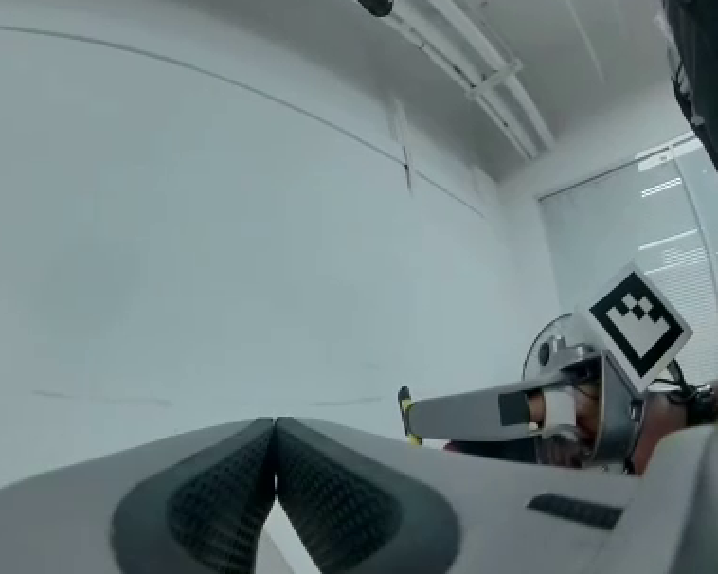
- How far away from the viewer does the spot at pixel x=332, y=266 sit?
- 97.9 cm.
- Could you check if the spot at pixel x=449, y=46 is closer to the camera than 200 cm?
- Yes.
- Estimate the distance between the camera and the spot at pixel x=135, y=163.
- 56.2 cm.
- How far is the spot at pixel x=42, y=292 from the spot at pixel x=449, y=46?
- 198.9 cm.
